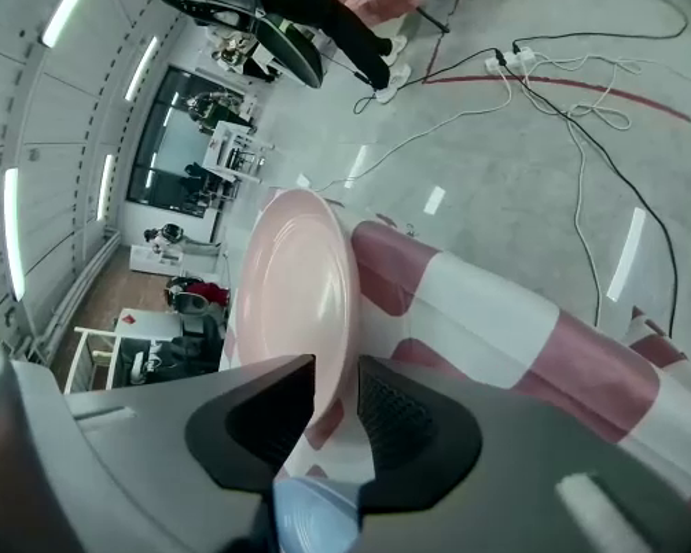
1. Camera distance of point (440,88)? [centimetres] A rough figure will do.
Approximately 75 centimetres.
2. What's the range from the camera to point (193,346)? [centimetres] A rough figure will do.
Approximately 155 centimetres.
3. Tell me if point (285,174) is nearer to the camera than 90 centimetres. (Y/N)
N.
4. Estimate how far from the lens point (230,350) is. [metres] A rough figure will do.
Approximately 0.42 metres.
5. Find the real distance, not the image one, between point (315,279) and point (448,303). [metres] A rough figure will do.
Approximately 0.13 metres.
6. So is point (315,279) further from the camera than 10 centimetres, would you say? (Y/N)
Y.
